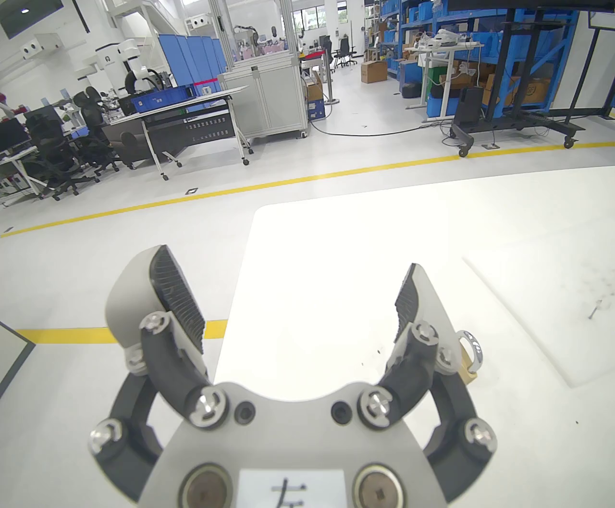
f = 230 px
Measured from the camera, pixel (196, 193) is 2.370 meters away.
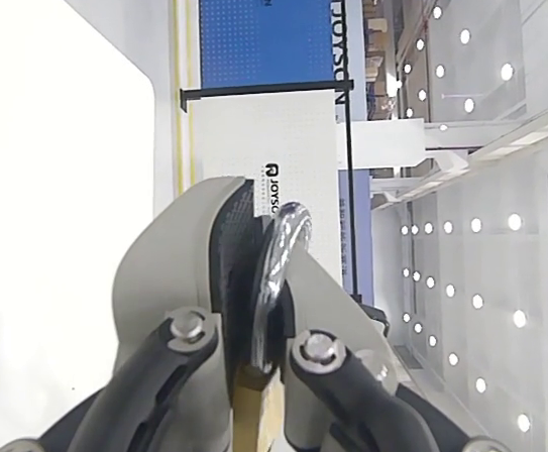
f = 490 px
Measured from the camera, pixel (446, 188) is 8.126 meters away.
